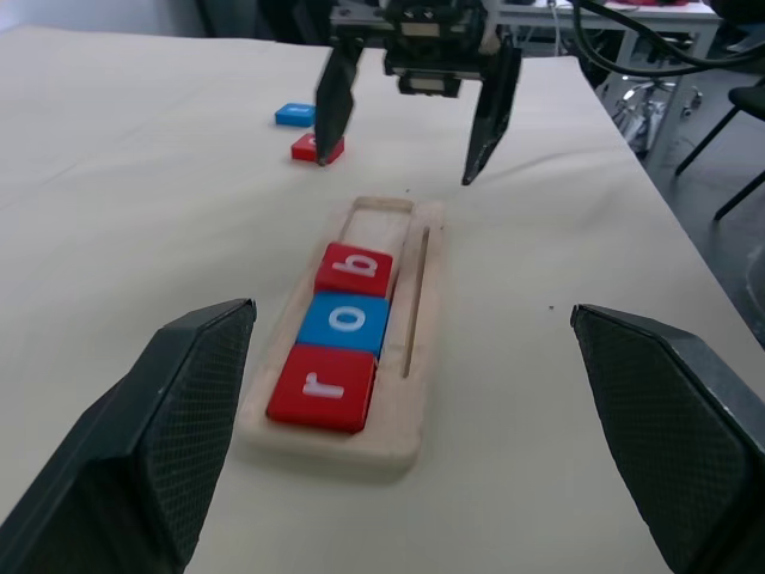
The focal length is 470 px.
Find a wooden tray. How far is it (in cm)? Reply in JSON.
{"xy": [402, 227], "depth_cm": 26.6}
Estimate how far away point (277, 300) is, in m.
0.210
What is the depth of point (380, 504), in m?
0.140
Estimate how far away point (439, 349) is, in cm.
19.2
